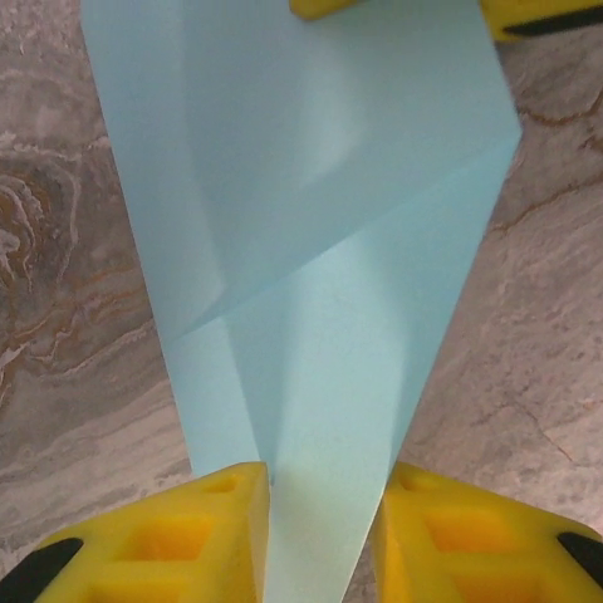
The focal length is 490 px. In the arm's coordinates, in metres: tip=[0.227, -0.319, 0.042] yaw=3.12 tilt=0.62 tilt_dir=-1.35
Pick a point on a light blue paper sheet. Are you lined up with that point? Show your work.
Light blue paper sheet: at (325, 251)
Spot straight below the gripper: (315, 486)
Error right in the picture ≈ 0.004 m
Error up in the picture ≈ 0.044 m
Picture right, in the arm's axes = (cos(yaw), sin(yaw)) = (cos(3.12), sin(3.12)) = (-1.000, 0.022)
Picture up, in the arm's axes = (-sin(yaw), cos(yaw)) = (-0.022, -1.000)
Move = error right × picture right + error up × picture up = 0.004 × (-1.000, 0.022) + 0.044 × (-0.022, -1.000) = (-0.005, -0.044) m
Goal = tip + move = (0.227, -0.319) + (-0.005, -0.044) = (0.222, -0.363) m
Distance to move = √((-0.005)² + (-0.044)²) = 0.044 m
Lined up (within 0.02 m)? 0.044 ≥ 0.02, so no
